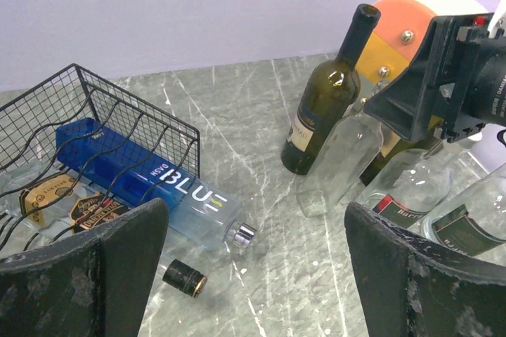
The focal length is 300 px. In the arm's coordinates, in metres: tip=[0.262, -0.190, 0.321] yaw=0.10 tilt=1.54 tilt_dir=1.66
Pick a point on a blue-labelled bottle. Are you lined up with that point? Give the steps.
Blue-labelled bottle: at (205, 210)
Spot straight below the gripper: (208, 325)
Offset right in the image ≈ -0.025 m
Offset up in the image ≈ 0.120 m
Image right, in the arm's axes = (cos(yaw), sin(yaw)) = (cos(0.10), sin(0.10)) = (0.995, 0.100)
Image up, in the arm's axes = (-sin(yaw), cos(yaw)) = (-0.100, 0.995)
Move = offset right * image right + offset up * image up = -0.025 * (0.995, 0.100) + 0.120 * (-0.100, 0.995) = (-0.037, 0.117) m
Target = tip + move = (0.262, -0.190) + (-0.037, 0.117) = (0.225, -0.073) m
Length of the move = sqrt((-0.037)^2 + 0.117^2) = 0.123 m
Lined up (within 0.02 m)? 0.123 >= 0.02, so no
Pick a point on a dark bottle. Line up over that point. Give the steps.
Dark bottle: at (331, 91)
Spot straight below the gripper: (208, 325)
Offset right in the image ≈ 0.118 m
Offset up in the image ≈ 0.261 m
Image right, in the arm's axes = (cos(yaw), sin(yaw)) = (cos(0.10), sin(0.10)) = (0.995, 0.100)
Image up, in the arm's axes = (-sin(yaw), cos(yaw)) = (-0.100, 0.995)
Move = offset right * image right + offset up * image up = 0.118 * (0.995, 0.100) + 0.261 * (-0.100, 0.995) = (0.091, 0.271) m
Target = tip + move = (0.262, -0.190) + (0.091, 0.271) = (0.353, 0.081) m
Length of the move = sqrt(0.091^2 + 0.271^2) = 0.286 m
Lined up before the move (within 0.02 m)? 0.286 >= 0.02, so no
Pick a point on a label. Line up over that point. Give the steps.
Label: at (403, 217)
Spot straight below the gripper: (208, 325)
Offset right in the image ≈ 0.256 m
Offset up in the image ≈ 0.139 m
Image right, in the arm's axes = (cos(yaw), sin(yaw)) = (cos(0.10), sin(0.10)) = (0.995, 0.100)
Image up, in the arm's axes = (-sin(yaw), cos(yaw)) = (-0.100, 0.995)
Move = offset right * image right + offset up * image up = 0.256 * (0.995, 0.100) + 0.139 * (-0.100, 0.995) = (0.241, 0.164) m
Target = tip + move = (0.262, -0.190) + (0.241, 0.164) = (0.503, -0.026) m
Length of the move = sqrt(0.241^2 + 0.164^2) = 0.292 m
Lined up before the move (within 0.02 m)? 0.292 >= 0.02, so no
